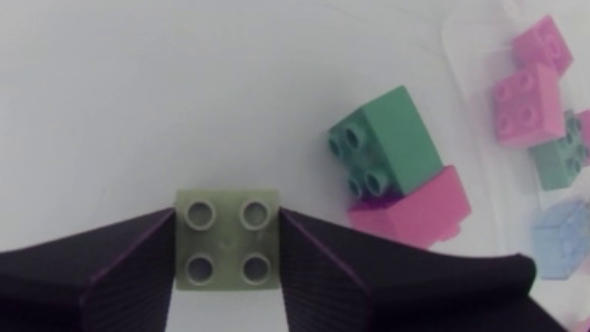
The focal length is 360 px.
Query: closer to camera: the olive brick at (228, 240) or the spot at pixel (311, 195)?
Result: olive brick at (228, 240)
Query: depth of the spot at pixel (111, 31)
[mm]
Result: 121
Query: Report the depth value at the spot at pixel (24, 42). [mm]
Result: 110
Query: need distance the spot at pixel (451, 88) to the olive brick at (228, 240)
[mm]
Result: 124
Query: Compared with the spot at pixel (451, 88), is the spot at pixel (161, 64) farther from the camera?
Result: Nope.
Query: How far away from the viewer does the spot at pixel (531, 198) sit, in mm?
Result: 162
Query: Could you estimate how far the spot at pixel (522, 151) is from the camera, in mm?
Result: 164
